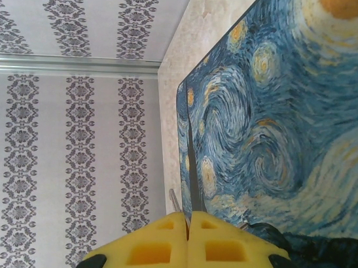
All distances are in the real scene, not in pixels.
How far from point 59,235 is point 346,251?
0.689 m

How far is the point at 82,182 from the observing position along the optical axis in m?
0.659

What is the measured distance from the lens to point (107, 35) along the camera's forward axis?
1.894ft

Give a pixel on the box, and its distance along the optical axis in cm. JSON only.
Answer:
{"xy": [292, 100], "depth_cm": 7.9}

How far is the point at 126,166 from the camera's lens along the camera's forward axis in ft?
2.270

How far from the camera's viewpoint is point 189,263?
6.1 cm

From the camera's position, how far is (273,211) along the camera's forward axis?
0.291ft

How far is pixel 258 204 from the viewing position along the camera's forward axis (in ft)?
0.319

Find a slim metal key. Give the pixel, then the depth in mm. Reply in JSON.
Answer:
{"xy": [173, 198], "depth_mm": 550}

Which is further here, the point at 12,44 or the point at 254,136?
the point at 12,44

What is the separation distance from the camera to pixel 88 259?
0.064 m

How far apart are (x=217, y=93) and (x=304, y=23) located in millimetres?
63

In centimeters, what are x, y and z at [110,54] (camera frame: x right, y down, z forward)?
(-17.9, -20.8, 67.3)

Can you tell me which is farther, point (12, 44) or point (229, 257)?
point (12, 44)

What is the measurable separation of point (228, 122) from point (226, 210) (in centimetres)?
4.1

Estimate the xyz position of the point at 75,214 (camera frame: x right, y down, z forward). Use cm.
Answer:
(-25.5, 19.9, 64.4)

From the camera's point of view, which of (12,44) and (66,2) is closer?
(66,2)

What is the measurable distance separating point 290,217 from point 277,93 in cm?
4.1

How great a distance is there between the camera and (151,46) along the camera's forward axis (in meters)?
0.641
